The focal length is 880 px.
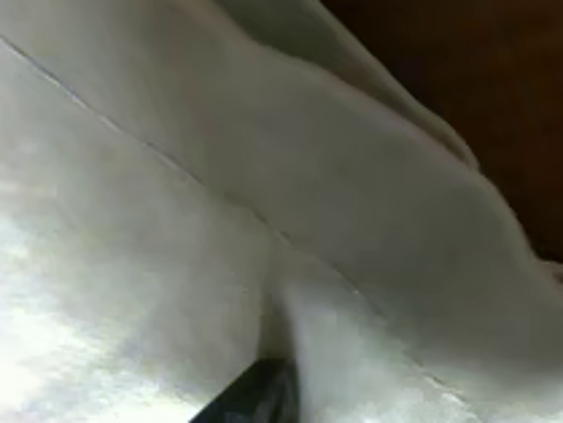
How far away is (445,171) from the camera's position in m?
0.086

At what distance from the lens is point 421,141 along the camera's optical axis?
8.5cm

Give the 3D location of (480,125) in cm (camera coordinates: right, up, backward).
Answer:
(2.1, 0.9, -9.0)

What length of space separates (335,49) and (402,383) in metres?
0.036

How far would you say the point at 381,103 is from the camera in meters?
0.085

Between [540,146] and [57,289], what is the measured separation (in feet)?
0.178

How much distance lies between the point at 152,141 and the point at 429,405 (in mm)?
40

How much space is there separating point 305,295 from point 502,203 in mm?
23

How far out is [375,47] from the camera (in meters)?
0.089

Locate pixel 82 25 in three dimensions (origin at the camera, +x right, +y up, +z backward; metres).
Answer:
(-0.018, 0.018, -0.087)

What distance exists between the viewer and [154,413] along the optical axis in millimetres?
109

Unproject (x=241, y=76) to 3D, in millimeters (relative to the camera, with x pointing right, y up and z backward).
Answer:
(-4, 13, -86)

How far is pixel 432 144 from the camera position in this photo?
8.6cm

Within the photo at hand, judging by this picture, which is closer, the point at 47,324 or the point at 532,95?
the point at 532,95

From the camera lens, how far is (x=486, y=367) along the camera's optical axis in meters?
0.092

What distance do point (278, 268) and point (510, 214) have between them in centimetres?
2.4

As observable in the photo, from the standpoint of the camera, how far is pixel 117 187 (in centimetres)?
9.5

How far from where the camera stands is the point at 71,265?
10.2cm
